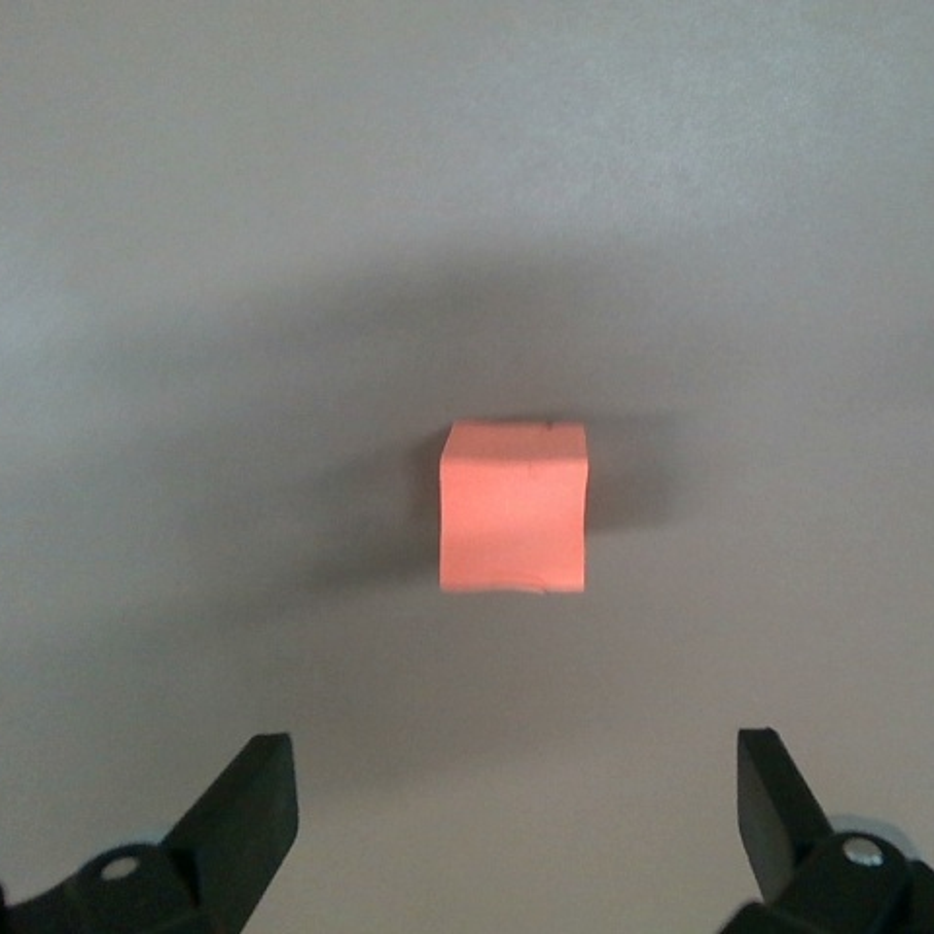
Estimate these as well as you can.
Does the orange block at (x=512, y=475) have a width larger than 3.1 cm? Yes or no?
yes

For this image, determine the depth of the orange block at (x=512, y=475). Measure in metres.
The depth is 0.323 m.

